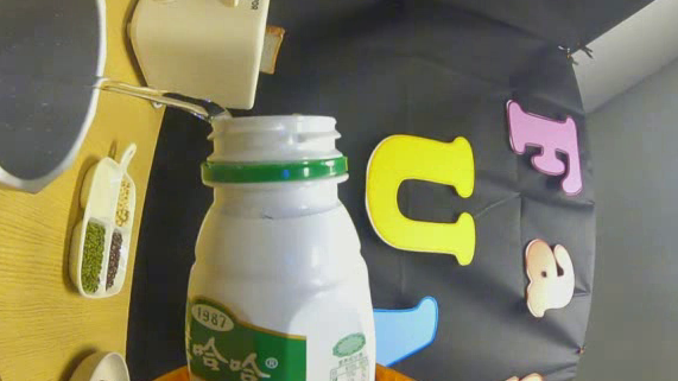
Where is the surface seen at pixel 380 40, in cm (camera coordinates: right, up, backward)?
(13.7, 52.2, -110.5)

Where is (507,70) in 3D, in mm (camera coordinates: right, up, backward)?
(623, 503, -1269)

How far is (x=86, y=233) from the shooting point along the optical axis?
35.5 centimetres

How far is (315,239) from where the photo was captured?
3.56 inches

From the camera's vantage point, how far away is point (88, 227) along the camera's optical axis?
0.361 m

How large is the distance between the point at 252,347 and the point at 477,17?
4.736 feet

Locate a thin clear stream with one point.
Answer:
[150, 94]

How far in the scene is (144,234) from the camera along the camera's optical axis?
0.745 metres

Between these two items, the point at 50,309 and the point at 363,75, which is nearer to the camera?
the point at 50,309

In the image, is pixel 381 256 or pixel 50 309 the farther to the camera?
pixel 381 256

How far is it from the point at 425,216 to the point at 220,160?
92.9 cm

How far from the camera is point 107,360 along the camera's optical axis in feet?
1.296

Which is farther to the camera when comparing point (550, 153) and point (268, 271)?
point (550, 153)

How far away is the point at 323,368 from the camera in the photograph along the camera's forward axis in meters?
0.088

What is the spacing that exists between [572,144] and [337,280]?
151.2 centimetres

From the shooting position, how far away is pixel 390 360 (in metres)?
0.819

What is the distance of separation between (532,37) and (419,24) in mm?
510

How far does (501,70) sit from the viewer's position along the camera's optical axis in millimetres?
1259
